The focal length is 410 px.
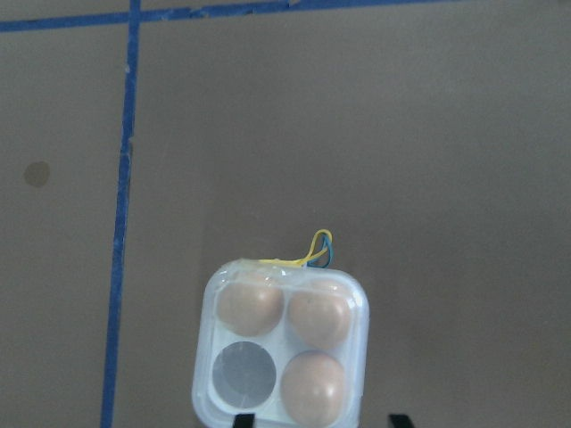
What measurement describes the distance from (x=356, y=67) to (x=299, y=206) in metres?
0.116

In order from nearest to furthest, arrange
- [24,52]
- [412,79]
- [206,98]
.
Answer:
[412,79]
[206,98]
[24,52]

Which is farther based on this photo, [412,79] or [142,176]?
[142,176]

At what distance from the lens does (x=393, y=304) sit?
0.300m

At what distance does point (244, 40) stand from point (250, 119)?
6.5 cm

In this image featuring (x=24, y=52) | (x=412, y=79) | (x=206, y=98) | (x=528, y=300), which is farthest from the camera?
(x=24, y=52)

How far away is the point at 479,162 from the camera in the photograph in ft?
0.984

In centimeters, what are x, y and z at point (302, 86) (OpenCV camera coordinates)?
(1.3, -9.8, 32.3)

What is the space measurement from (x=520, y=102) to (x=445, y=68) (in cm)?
5.9

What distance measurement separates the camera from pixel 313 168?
1.037 ft

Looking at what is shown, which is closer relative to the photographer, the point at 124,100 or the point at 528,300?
the point at 528,300

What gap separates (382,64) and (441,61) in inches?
1.71

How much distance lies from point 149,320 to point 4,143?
7.88 inches

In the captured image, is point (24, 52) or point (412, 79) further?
point (24, 52)

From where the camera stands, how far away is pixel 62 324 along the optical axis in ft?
1.089

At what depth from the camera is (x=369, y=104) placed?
314 mm

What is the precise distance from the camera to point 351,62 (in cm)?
31.9

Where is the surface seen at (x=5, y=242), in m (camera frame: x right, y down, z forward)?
(-0.236, 0.025, 0.345)

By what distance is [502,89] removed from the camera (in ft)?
0.991

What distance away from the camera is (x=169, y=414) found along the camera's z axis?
1.030ft

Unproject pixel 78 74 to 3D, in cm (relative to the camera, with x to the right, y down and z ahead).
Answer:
(-17.6, -11.8, 35.0)

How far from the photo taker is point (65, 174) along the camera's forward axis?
0.343 m

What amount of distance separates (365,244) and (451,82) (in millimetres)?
137
